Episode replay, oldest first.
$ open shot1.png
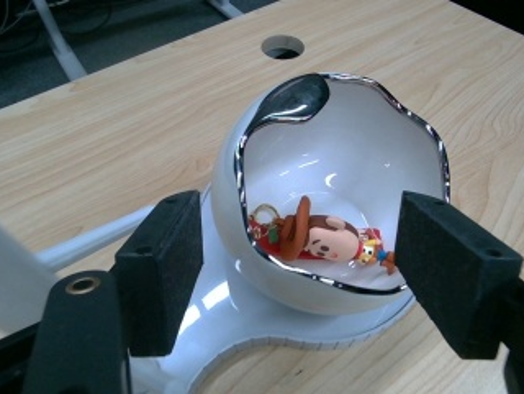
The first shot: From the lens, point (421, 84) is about 36.6 cm away.
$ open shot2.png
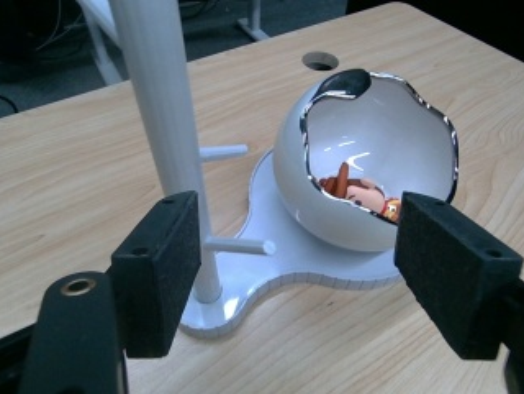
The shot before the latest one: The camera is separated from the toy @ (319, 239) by 19.9 cm.
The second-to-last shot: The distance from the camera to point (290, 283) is 16.1 cm.
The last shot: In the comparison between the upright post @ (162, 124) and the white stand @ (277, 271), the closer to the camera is the upright post.
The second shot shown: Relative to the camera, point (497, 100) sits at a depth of 43.1 cm.
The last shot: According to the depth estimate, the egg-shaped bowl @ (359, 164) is 30.8 cm from the camera.
